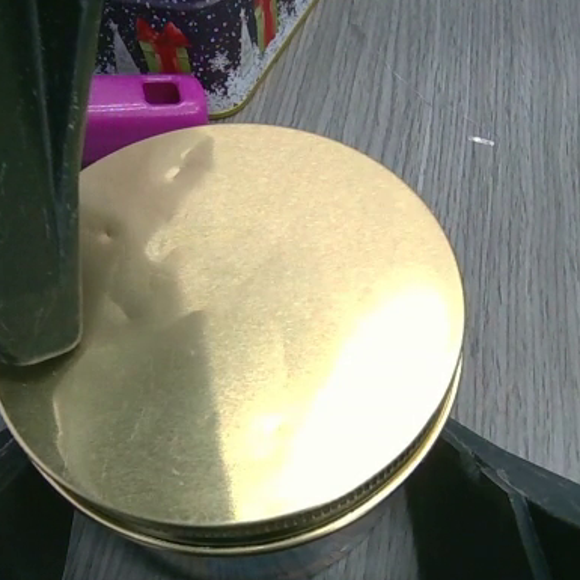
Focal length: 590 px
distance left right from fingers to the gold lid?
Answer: right: 0.004 m
